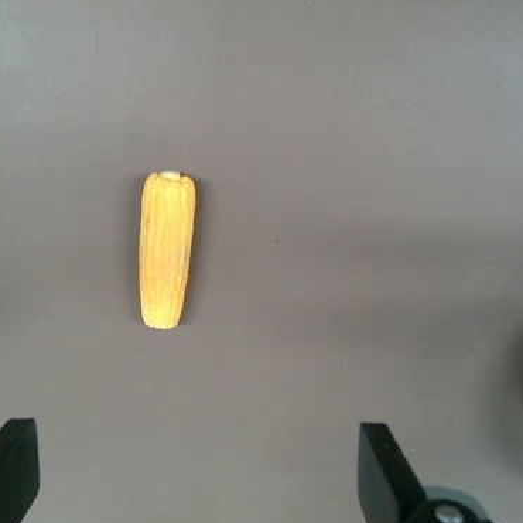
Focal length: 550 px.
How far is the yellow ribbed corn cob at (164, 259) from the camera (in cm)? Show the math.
Actual span ≈ 15.5 cm
Edges: (161, 328), (170, 172)
Apparent span = √((170 - 161)² + (328 - 172)²) = 156 px
Depth = focal length × actual span / apparent span = 550 × 15.5 / 156 = 54.6 cm
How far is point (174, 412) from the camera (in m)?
0.602
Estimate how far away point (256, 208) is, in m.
0.556
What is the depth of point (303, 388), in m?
0.599
